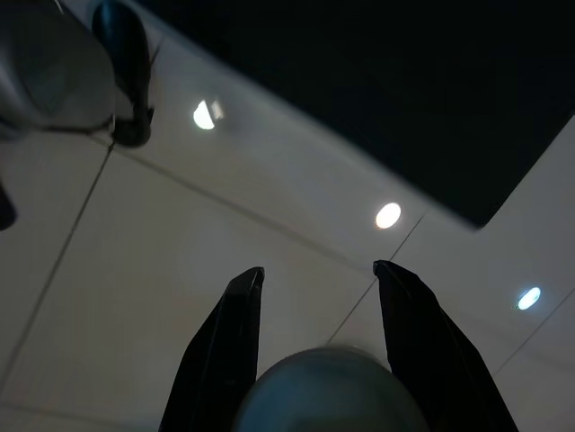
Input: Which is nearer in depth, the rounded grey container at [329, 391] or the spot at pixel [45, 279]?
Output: rounded grey container at [329, 391]
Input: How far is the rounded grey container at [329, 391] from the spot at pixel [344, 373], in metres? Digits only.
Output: 0.005
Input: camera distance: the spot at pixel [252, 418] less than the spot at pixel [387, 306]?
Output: Yes.
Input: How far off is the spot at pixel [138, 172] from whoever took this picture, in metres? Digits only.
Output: 0.584
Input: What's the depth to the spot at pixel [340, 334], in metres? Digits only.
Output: 0.696
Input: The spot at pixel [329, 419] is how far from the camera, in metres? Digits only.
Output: 0.060
